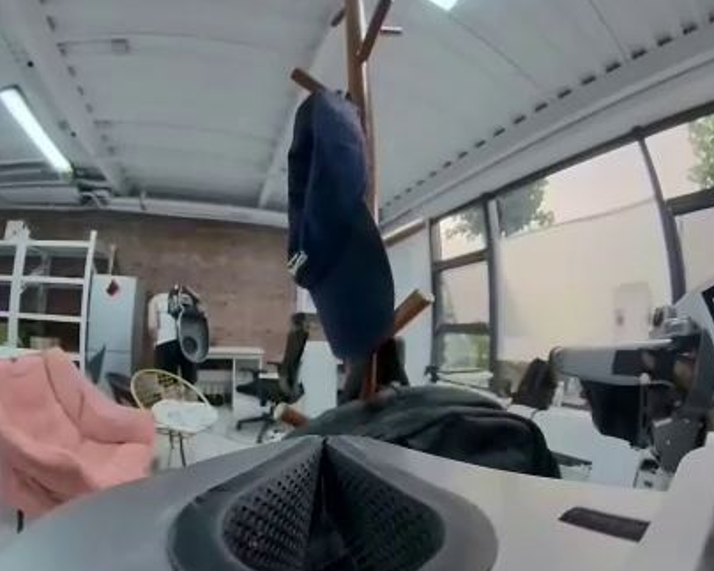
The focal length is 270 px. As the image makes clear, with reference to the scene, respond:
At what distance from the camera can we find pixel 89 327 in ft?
6.46

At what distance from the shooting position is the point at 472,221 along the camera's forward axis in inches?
128.28

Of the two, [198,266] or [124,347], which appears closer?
[124,347]

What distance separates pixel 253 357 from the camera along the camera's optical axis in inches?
113.34

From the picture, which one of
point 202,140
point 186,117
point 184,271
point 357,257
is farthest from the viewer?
point 184,271

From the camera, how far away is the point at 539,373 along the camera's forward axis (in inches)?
89.82

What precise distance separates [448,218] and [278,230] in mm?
2391

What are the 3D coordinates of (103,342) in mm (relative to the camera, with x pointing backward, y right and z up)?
(-2023, -2645, -560)

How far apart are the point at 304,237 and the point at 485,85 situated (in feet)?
8.13

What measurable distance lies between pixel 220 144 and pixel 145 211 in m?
1.46

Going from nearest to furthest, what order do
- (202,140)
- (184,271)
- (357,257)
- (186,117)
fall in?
(357,257), (186,117), (202,140), (184,271)

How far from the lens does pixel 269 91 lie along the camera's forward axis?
183.4 centimetres

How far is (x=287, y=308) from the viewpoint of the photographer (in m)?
3.69

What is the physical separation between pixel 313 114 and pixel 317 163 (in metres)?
0.06

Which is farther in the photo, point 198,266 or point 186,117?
point 198,266

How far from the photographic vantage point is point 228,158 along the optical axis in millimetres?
2599

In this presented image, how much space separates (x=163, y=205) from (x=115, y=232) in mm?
810

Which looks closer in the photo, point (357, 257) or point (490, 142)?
point (357, 257)

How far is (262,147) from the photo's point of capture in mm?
2521

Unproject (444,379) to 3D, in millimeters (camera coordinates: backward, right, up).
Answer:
(-2782, 967, -999)

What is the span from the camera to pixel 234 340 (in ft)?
10.66

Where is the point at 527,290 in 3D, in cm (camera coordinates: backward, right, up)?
(-267.6, 181.4, -3.3)

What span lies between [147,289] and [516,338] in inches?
174.38
